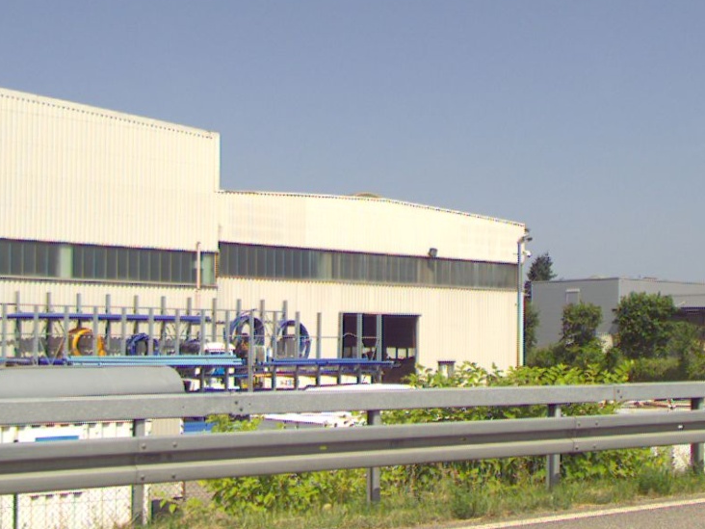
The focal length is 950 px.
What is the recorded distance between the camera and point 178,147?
41.5 meters

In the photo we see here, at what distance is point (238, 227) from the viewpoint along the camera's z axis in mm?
43120

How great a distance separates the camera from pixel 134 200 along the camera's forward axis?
132ft

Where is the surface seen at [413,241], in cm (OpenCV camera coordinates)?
(312, -113, 4951)

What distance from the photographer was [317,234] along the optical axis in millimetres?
45830

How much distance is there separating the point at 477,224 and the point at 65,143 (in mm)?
23270

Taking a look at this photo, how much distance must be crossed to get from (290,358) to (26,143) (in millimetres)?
13491

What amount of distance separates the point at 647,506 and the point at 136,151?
116 ft

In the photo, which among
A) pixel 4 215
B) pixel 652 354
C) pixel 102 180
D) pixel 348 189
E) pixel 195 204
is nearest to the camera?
pixel 4 215

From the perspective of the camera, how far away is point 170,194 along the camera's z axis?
135ft

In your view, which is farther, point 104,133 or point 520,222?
point 520,222

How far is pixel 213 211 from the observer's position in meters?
42.4

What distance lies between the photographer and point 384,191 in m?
48.4

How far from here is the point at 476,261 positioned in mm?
52263

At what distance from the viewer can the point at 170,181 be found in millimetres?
41214

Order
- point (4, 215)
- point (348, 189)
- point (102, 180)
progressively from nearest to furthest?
point (4, 215) < point (102, 180) < point (348, 189)

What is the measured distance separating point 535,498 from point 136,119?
35386 millimetres

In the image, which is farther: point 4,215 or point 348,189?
point 348,189

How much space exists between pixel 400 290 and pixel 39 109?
1992cm

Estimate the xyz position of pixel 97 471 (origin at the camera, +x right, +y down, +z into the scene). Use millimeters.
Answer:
(-1643, 1276, 5968)

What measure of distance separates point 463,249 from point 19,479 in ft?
153

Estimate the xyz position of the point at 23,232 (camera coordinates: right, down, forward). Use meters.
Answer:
(-13.11, -1.21, 37.29)

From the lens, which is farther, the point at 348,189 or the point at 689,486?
the point at 348,189
